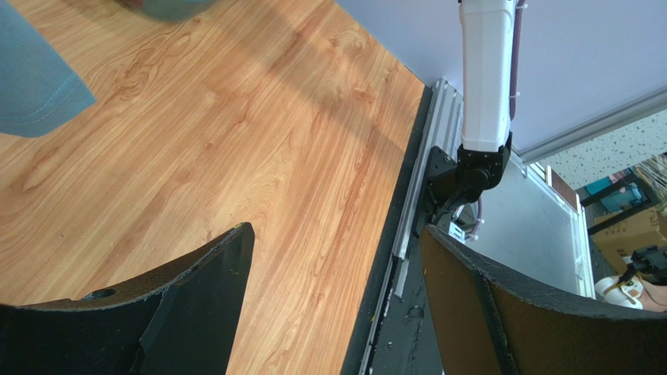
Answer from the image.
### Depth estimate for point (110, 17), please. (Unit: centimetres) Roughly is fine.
38 cm from the camera.

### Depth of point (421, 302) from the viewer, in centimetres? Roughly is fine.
I'd say 49 cm.

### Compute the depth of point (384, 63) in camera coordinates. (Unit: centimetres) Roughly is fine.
About 66 cm from the camera.

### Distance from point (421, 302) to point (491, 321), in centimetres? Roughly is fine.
Best guess: 44 cm.

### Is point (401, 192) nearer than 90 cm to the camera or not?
yes

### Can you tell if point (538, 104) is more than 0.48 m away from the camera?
yes

